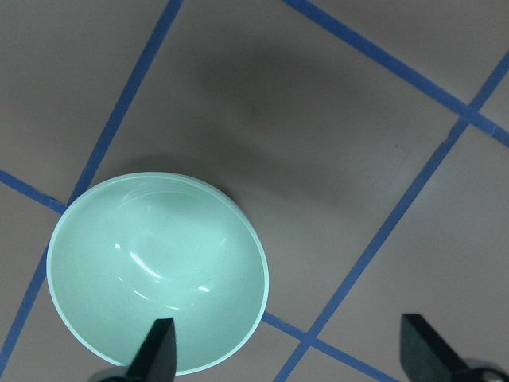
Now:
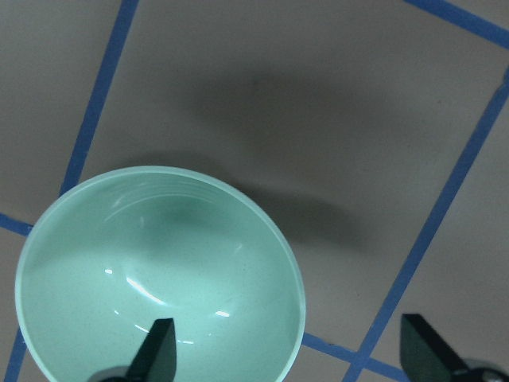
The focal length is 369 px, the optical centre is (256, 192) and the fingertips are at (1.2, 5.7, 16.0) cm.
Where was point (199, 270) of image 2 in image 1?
[188, 252]
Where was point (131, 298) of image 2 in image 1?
[131, 268]
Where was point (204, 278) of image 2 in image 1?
[192, 259]
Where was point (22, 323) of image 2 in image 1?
[50, 279]
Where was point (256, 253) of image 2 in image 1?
[236, 245]
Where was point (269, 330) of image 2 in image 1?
[237, 306]
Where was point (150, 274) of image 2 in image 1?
[148, 250]
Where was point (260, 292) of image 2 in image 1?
[235, 276]
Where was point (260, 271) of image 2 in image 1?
[237, 260]
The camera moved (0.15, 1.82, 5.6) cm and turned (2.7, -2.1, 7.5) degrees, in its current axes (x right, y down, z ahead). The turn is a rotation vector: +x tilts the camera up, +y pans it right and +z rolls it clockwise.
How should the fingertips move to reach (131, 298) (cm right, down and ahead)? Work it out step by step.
Same point in image 1: (131, 268)
Lens distortion: small
Without the rotation = (131, 268) rotated by (-2.7, 2.1, -7.5) degrees = (157, 300)
Parallax in x = 157 − 131 = 26 px
Pixels from centre = 157 − 256 = -99 px
Depth = (focal length × move right − pixels from centre × move ahead) ÷ parallax = (369 × 0.15 − (-99) × 5.6) ÷ 26 = (55.35 − (-554.4)) ÷ 26 = 609.75 ÷ 26 = 23.5 cm
Right of the camera = (x − centre x) × depth ÷ focal length = (131 − 256) × 23.5 ÷ 369 = -8.0 cm
Down from the camera = (y − centre y) × depth ÷ focal length = (298 − 192) × 23.5 ÷ 369 = 6.8 cm
Offset = (right, down, depth) − fingertips = (-8.0, 6.8, 23.5) − (1.2, 5.7, 16.0) = (-9.2, 1.1, 7.5) cm
Between the fingers? no
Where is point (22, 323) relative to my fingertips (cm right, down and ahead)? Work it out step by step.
Same point in image 1: (50, 279)
Lens distortion: small
Without the rotation = (50, 279) rotated by (-2.7, 2.1, -7.5) degrees = (79, 321)
Parallax in x = 79 − 22 = 57 px
Pixels from centre = 79 − 256 = -177 px
Depth = (focal length × move right − pixels from centre × move ahead) ÷ parallax = (369 × 0.15 − (-177) × 5.6) ÷ 57 = (55.35 − (-991.2)) ÷ 57 = 1046.55 ÷ 57 = 18.4 cm
Right of the camera = (x − centre x) × depth ÷ focal length = (22 − 256) × 18.4 ÷ 369 = -11.7 cm
Down from the camera = (y − centre y) × depth ÷ focal length = (323 − 192) × 18.4 ÷ 369 = 6.5 cm
Offset = (right, down, depth) − fingertips = (-11.7, 6.5, 18.4) − (1.2, 5.7, 16.0) = (-12.9, 0.8, 2.4) cm
Between the fingers? no
